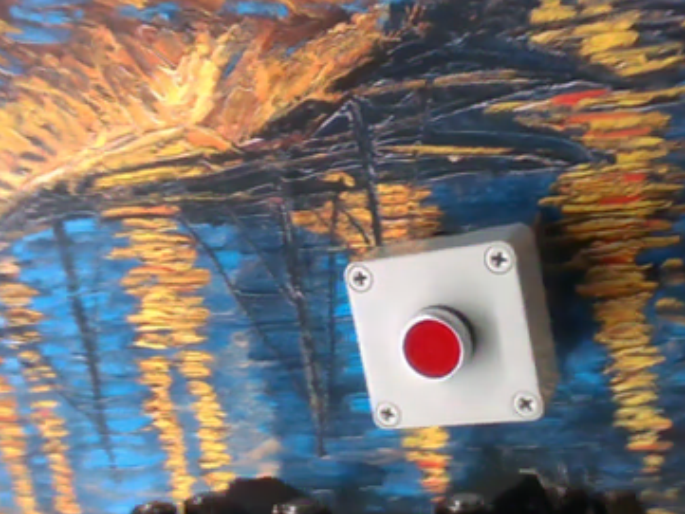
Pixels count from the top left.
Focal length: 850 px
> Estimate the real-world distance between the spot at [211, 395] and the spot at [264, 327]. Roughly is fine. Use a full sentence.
Measured point to point, the spot at [211, 395] and the spot at [264, 327] are 37 millimetres apart.
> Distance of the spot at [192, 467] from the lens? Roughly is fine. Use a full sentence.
The spot at [192, 467] lies at roughly 349 millimetres from the camera.
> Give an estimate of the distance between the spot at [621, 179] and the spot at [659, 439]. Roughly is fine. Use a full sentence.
The distance of the spot at [621, 179] from the spot at [659, 439] is about 90 millimetres.
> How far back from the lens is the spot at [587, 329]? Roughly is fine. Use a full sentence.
The distance from the camera to the spot at [587, 329] is 289 millimetres.
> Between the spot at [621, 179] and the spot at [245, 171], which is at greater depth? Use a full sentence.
In terms of distance to the camera, between the spot at [621, 179] and the spot at [245, 171] the larger belongs to the spot at [245, 171].
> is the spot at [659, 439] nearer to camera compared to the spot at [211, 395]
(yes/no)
Yes.
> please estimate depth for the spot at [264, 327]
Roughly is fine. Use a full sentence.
Along the camera's viewing axis, the spot at [264, 327] is 330 millimetres out.
